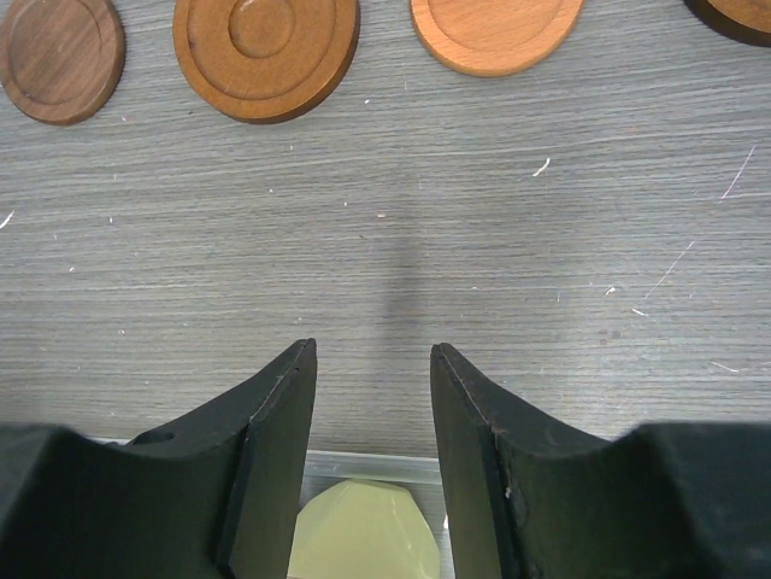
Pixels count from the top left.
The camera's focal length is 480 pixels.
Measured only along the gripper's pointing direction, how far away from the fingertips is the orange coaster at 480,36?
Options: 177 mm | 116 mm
177 mm
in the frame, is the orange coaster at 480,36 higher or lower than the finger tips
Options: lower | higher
higher
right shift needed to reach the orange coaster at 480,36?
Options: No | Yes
Yes
